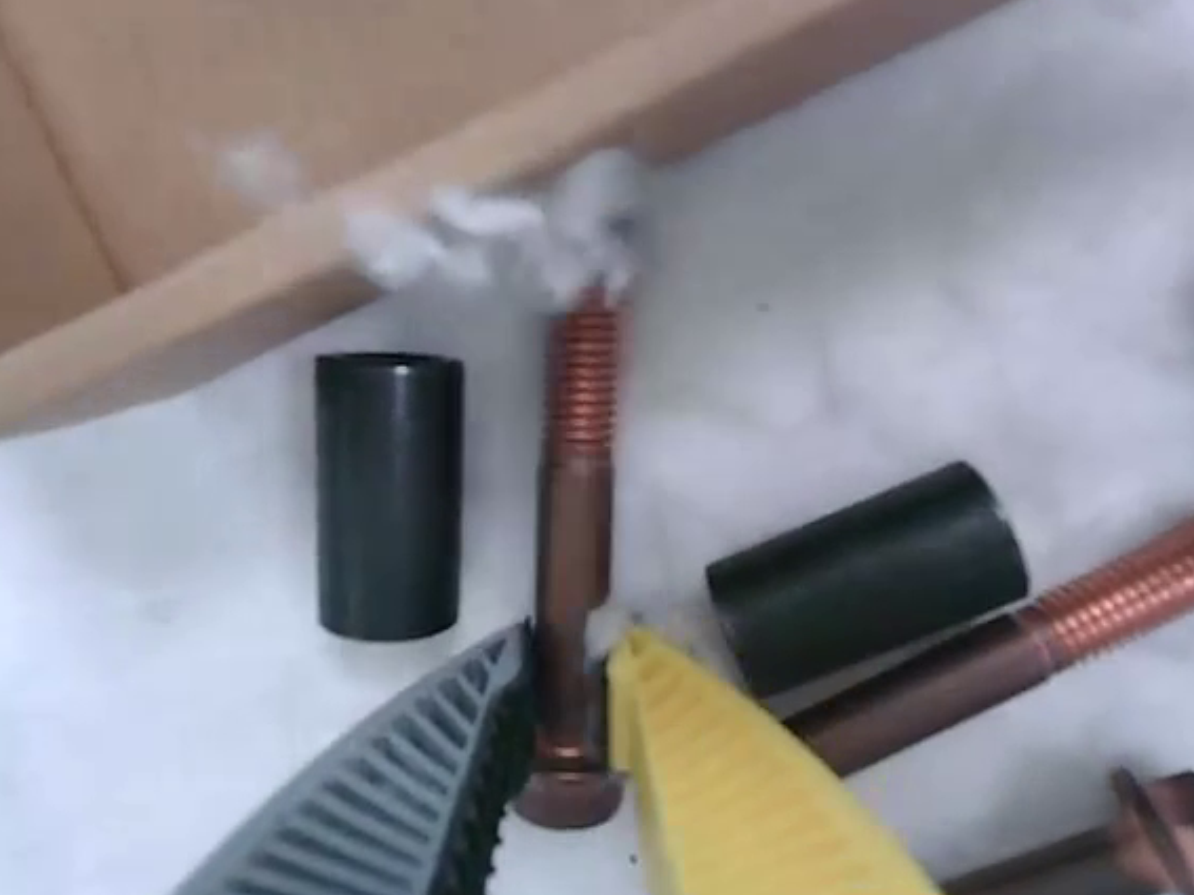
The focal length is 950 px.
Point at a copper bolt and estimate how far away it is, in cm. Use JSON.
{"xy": [580, 508], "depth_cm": 12.2}
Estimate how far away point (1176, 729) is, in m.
0.129
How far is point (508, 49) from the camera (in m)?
0.118
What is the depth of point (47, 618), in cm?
13.9
